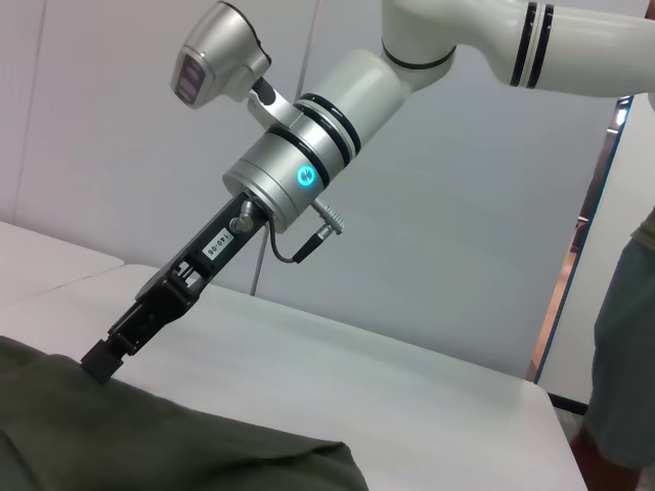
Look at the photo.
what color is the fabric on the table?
The fabric is dark olive green.
Does the camera see the spot at (286, 96) from a shorter distance than the spot at (539, 425)? True or false?
false
Out of the spot at (520, 425) and the spot at (519, 103), which is closer in? Use a full sentence.
Out of the spot at (520, 425) and the spot at (519, 103), closest to the camera is the spot at (520, 425).
If I'm looking through this camera, how far away is the spot at (180, 358)? Use a full sentence.
From the lens, the spot at (180, 358) is about 60.9 centimetres away.
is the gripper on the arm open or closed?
The gripper looks closed, with its tips together at the fabric.
Of the two, the spot at (119, 303) and the cloth at pixel (153, 440), which is closest to the camera? Use a full sentence.
From the camera's viewpoint, the closer of the spot at (119, 303) and the cloth at pixel (153, 440) is the cloth at pixel (153, 440).
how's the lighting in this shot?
Bright and fairly even indoor light.
